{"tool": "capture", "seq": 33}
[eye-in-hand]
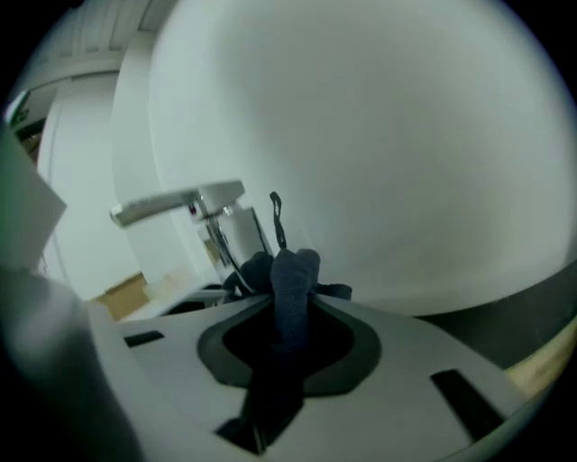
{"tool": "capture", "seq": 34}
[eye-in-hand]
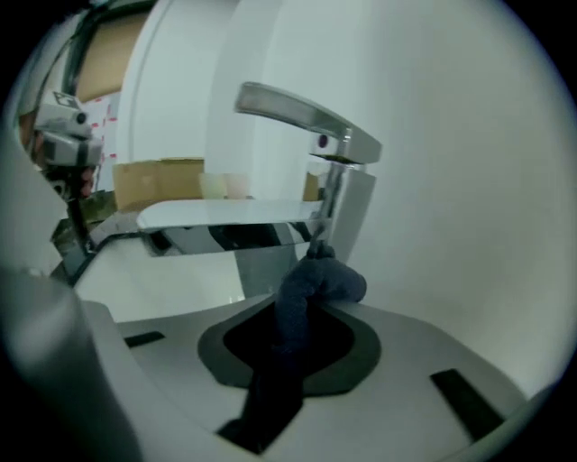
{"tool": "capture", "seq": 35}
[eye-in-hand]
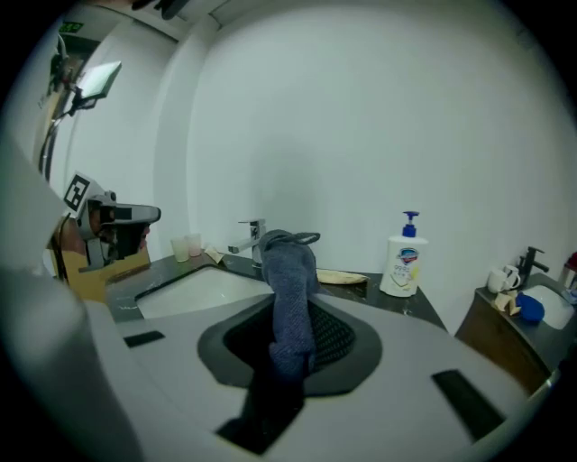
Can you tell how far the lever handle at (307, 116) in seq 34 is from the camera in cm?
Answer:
6.1 centimetres.
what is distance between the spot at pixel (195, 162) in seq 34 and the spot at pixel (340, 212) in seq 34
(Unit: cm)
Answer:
88.6 centimetres.
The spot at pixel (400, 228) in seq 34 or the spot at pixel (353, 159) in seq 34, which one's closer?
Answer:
The spot at pixel (353, 159) in seq 34.
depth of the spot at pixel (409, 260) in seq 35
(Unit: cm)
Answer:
23.6 centimetres.
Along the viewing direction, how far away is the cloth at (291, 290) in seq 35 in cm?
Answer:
9.1 centimetres.
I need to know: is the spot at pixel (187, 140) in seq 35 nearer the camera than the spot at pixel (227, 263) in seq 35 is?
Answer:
No.
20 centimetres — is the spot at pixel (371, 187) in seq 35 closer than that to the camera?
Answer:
No.
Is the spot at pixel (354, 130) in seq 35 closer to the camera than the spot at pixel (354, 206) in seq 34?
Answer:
No.
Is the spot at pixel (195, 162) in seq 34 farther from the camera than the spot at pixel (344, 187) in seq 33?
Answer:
Yes.
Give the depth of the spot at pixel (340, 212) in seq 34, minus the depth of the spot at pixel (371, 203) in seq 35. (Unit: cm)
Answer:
-29.5 centimetres.
